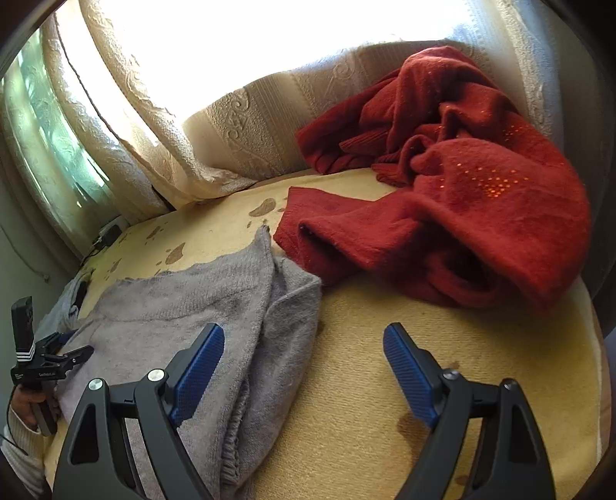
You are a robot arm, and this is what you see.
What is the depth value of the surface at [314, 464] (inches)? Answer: roughly 3.5 in
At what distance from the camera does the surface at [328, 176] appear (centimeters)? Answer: roughly 29.9 cm
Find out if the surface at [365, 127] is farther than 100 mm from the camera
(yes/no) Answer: yes
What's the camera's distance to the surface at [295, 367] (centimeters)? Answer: roughly 11.9 cm
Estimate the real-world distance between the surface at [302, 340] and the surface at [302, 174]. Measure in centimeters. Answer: roughly 28.8 cm
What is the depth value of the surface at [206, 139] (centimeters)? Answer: roughly 36.1 cm
